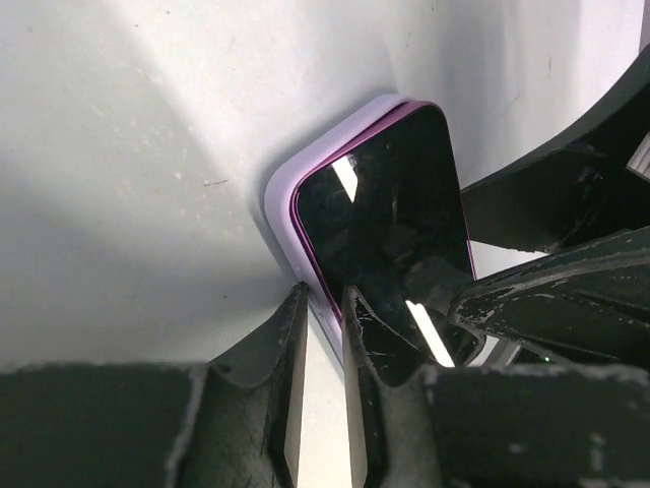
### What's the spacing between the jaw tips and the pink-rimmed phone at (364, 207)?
Around 36 mm

